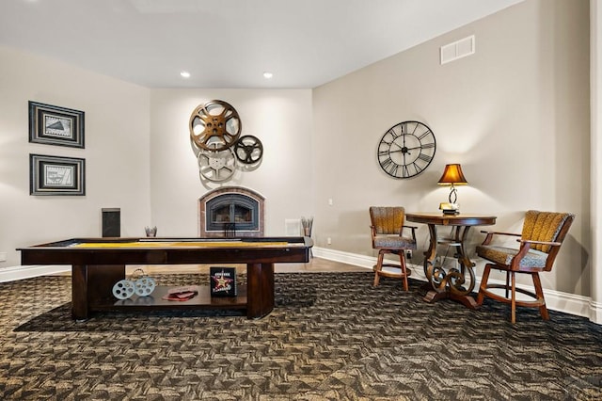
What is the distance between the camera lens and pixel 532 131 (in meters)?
3.33

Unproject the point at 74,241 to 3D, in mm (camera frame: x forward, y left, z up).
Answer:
(3289, 2379, -430)

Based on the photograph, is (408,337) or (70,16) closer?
(408,337)

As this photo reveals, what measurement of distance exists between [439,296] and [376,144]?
2513 millimetres

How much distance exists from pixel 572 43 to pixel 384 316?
3245mm

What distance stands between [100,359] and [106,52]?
13.8 ft

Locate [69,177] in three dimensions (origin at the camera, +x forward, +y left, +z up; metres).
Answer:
(4.91, 3.64, 0.36)

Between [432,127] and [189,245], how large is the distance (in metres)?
3.42

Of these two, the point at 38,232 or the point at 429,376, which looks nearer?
the point at 429,376

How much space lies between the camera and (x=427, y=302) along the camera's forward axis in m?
3.33

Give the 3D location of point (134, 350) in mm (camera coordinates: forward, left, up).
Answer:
(2285, 1220, -1096)

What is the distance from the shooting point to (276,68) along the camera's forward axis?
504cm

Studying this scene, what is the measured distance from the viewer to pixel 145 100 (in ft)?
19.4

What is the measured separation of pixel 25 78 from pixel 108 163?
1.57 m

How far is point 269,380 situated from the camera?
1912 millimetres

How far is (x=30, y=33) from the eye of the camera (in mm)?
3951

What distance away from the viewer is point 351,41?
4.26m

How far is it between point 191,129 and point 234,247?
150 inches

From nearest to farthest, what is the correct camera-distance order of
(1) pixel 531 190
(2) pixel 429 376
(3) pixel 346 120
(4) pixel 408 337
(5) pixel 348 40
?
(2) pixel 429 376
(4) pixel 408 337
(1) pixel 531 190
(5) pixel 348 40
(3) pixel 346 120

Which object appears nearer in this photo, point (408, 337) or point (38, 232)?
point (408, 337)

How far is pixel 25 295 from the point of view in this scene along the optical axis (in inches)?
143

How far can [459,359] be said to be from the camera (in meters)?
2.16

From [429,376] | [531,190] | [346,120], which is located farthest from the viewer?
[346,120]
